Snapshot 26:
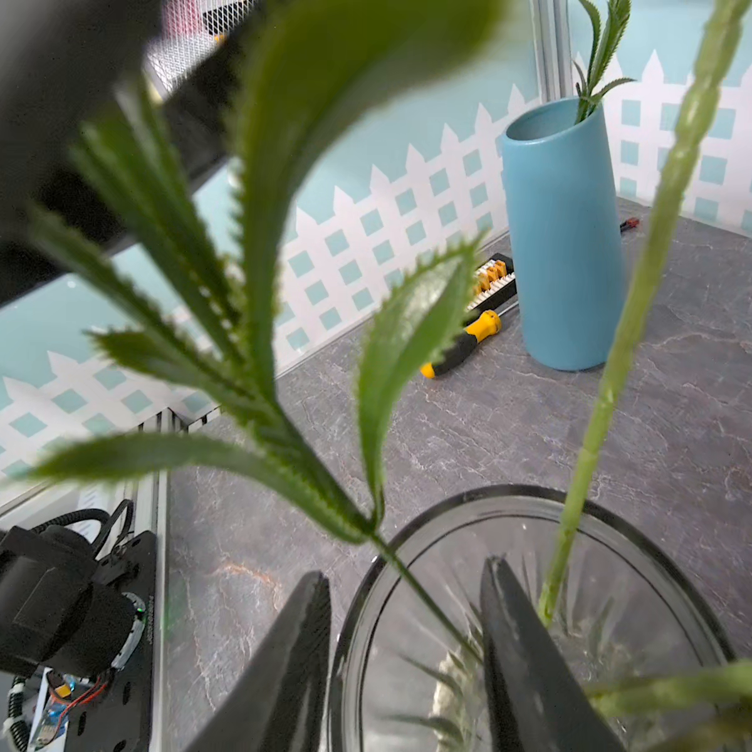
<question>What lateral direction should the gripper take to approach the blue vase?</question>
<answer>right</answer>
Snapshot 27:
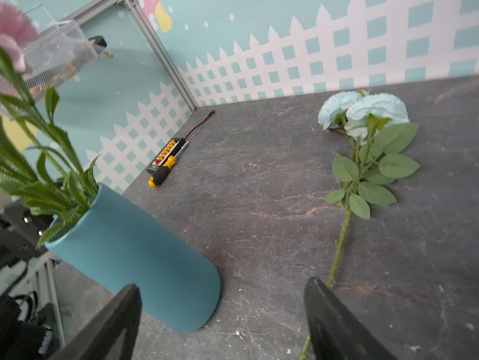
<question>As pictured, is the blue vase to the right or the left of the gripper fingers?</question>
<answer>left</answer>
